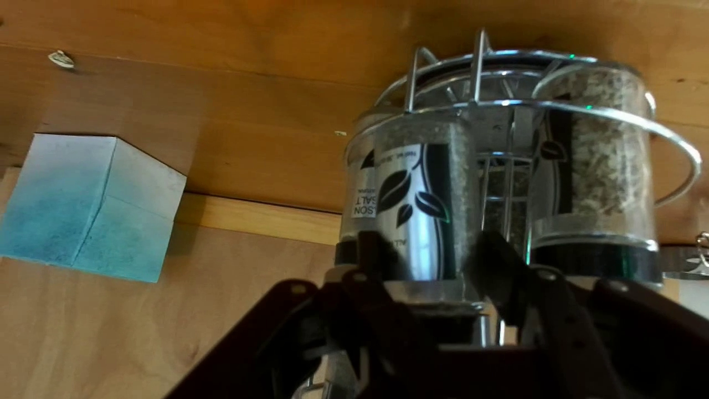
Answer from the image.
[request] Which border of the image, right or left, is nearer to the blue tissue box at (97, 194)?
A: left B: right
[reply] A: left
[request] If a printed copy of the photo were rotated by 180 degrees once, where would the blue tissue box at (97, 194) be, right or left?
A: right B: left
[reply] A: right
